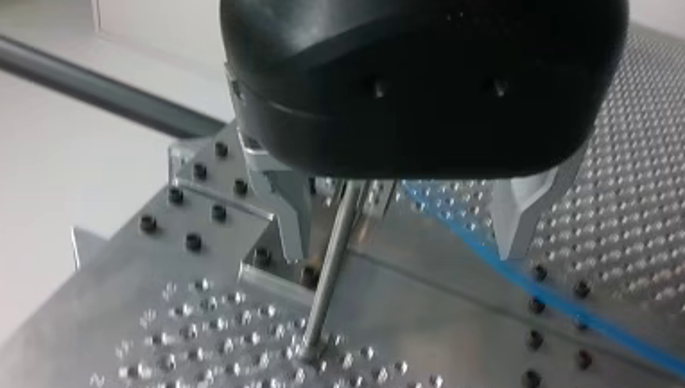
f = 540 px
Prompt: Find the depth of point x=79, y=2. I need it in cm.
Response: 197

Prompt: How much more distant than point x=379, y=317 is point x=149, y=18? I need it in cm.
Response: 142

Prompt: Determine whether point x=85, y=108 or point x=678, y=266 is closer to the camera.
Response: point x=678, y=266

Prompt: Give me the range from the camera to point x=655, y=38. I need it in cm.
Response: 82

